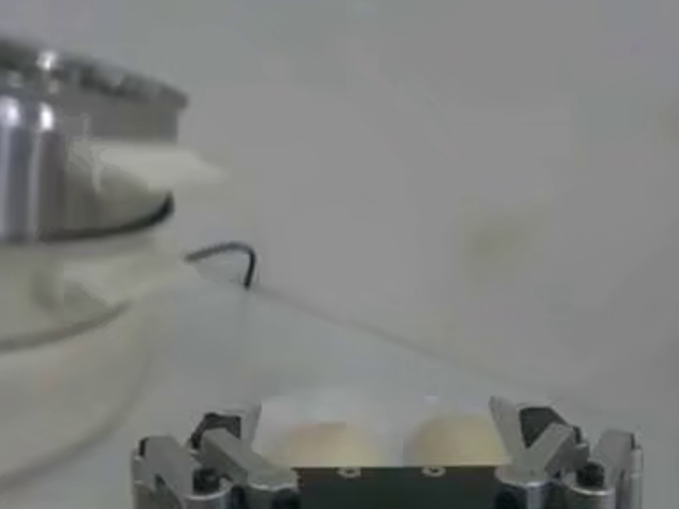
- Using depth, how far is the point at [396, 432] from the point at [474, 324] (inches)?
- 8.5 inches
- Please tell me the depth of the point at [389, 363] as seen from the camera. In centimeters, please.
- 58.8 centimeters
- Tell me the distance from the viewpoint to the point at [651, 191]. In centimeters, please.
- 55.8 centimeters
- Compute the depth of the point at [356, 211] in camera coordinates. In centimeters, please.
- 64.5 centimeters
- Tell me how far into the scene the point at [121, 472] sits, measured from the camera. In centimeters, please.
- 33.6 centimeters
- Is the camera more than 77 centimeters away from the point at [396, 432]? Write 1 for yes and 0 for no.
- 0
